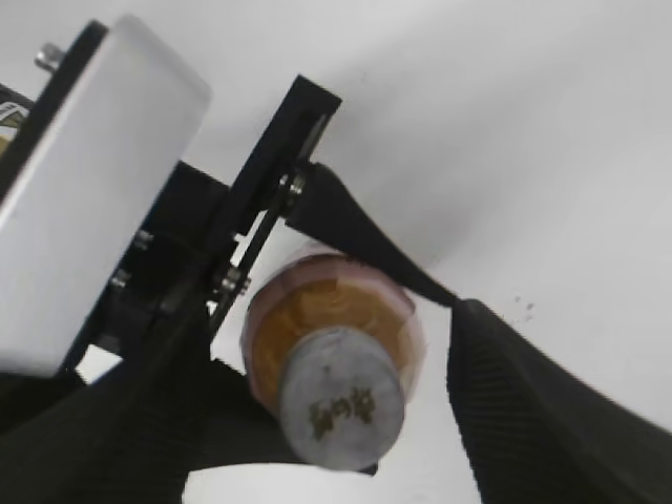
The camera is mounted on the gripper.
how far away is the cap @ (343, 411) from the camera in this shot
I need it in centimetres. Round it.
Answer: Approximately 12 cm.
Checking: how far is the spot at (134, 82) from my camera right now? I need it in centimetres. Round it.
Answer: Estimated at 9 cm.
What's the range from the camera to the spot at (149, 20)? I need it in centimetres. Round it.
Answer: Roughly 33 cm.
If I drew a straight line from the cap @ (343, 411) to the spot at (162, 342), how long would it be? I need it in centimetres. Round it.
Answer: Around 4 cm.
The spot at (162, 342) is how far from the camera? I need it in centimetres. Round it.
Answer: Roughly 10 cm.
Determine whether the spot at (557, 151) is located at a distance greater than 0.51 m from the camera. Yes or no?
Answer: No
